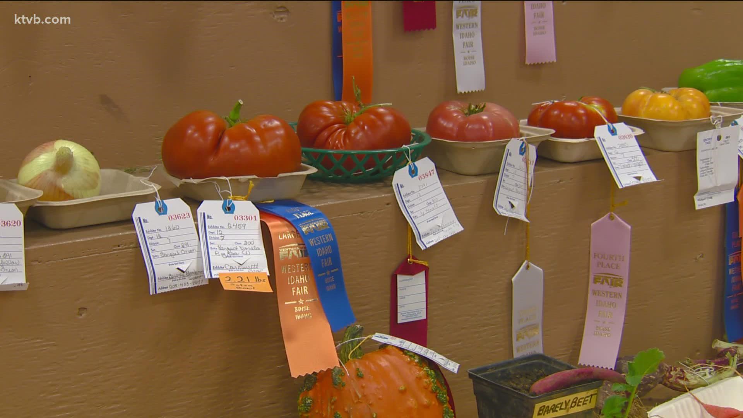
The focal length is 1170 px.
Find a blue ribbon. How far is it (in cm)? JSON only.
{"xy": [319, 256], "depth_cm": 127.7}
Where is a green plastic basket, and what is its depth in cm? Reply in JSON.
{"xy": [361, 161], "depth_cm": 136.7}
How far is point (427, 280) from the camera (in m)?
1.397
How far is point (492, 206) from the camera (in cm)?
143.0
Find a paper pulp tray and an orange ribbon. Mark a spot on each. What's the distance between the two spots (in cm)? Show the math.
Paper pulp tray: pixel (243, 186), depth ~ 128.4 cm
Orange ribbon: pixel (298, 301), depth ~ 127.7 cm
Difference across the image ~ 13.9 cm
Depth difference = 128.4 - 127.7 = 0.7 cm
Straight-line distance = sqrt(difference across the image**2 + depth difference**2) = sqrt(13.9**2 + 0.7**2) = 13.9 cm
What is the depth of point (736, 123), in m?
1.572
